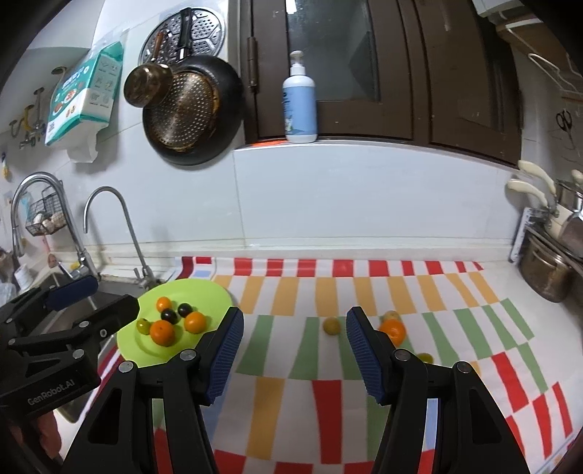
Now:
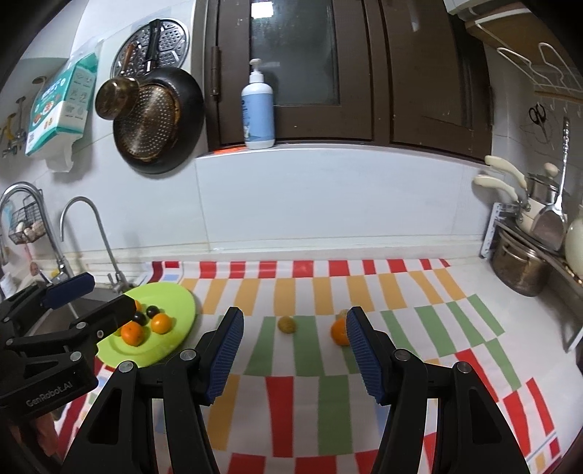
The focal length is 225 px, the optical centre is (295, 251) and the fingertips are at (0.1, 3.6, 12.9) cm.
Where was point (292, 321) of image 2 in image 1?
[336, 321]
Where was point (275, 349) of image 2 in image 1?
[320, 352]
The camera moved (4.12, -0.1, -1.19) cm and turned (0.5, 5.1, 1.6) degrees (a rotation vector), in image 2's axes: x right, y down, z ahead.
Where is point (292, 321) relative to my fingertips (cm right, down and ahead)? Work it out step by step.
Match in image 1: (336, 321)
Lens distortion: too large to triangulate
Estimated depth ≈ 32.1 cm
Right of the camera ≈ -0.5 cm
Down from the camera ≈ 10.3 cm
Offset = (right, down, depth) − fingertips = (-0.5, 10.3, 32.1) − (0.1, 3.6, 12.9) = (-0.6, 6.7, 19.2) cm
If I closed now, would that point be between the fingertips? no
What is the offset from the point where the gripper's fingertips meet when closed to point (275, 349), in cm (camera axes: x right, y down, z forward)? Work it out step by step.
Match in image 1: (320, 352)
Lens distortion: too large to triangulate
Estimated depth ≈ 29.7 cm
Right of the camera ≈ -2.8 cm
Down from the camera ≈ 14.0 cm
Offset = (right, down, depth) − fingertips = (-2.8, 14.0, 29.7) − (0.1, 3.6, 12.9) = (-2.9, 10.4, 16.8) cm
If I closed now, would that point be between the fingertips? no
